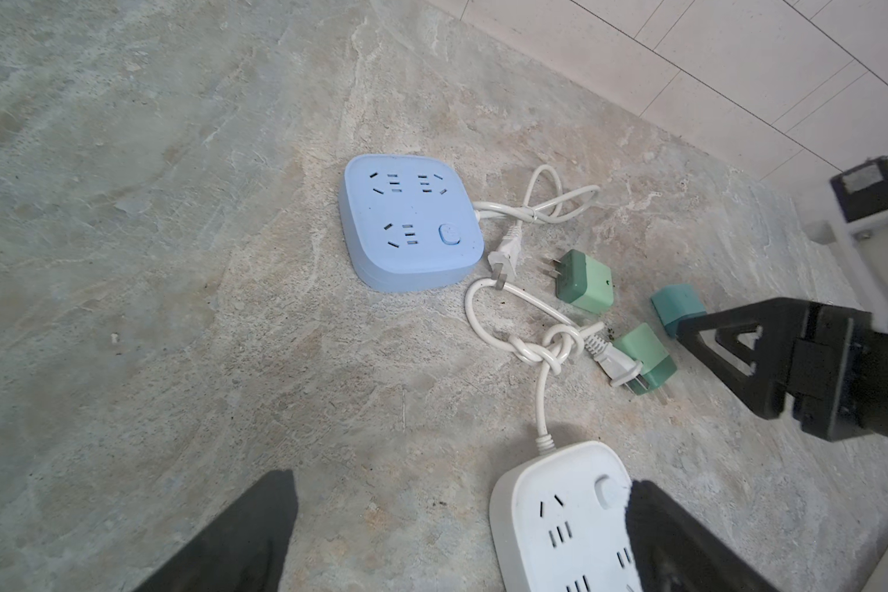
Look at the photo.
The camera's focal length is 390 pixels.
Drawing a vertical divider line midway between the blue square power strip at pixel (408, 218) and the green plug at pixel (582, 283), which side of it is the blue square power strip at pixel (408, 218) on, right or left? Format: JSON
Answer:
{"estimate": "left"}
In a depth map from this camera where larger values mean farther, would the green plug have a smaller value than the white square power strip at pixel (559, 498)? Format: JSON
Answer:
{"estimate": "no"}
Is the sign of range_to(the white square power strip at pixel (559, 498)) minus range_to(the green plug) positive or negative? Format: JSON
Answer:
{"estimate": "negative"}
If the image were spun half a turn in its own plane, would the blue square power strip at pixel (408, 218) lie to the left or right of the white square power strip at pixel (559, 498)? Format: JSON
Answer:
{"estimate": "right"}
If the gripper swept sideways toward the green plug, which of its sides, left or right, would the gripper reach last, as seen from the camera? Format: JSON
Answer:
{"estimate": "right"}
